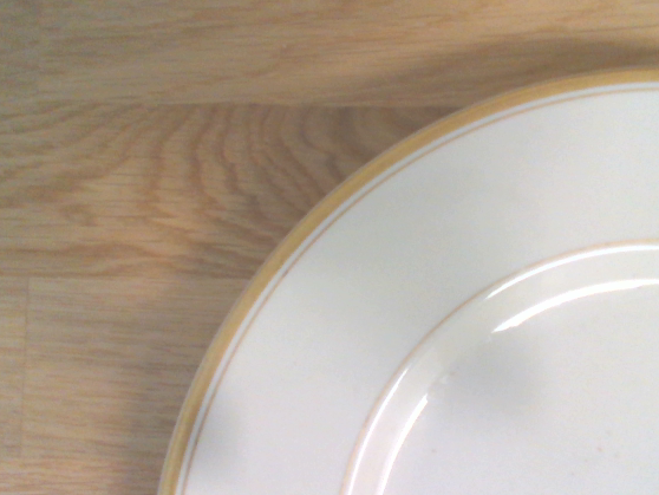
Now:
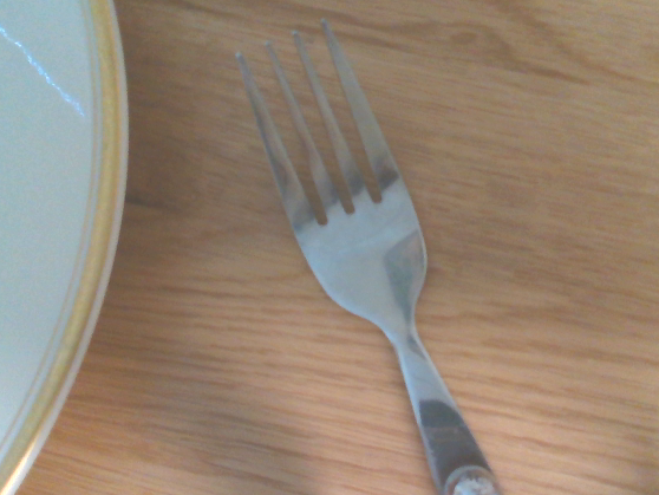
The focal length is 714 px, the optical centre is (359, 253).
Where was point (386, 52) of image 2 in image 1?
out of view
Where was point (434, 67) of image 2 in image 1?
out of view
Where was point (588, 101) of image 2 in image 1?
out of view
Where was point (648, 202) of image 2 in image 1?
out of view
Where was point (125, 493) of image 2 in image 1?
out of view
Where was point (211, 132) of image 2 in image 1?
out of view
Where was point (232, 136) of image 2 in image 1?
out of view
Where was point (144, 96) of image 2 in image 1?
out of view
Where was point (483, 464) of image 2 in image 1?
out of view
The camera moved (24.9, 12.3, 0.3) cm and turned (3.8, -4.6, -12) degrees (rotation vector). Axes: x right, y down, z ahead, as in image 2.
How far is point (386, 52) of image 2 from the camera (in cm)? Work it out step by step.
Same point in image 1: out of view, so can't triangulate
Estimated depth ≈ 16.4 cm
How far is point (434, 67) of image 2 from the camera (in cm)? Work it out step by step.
Same point in image 1: out of view, so can't triangulate
Estimated depth ≈ 16.2 cm
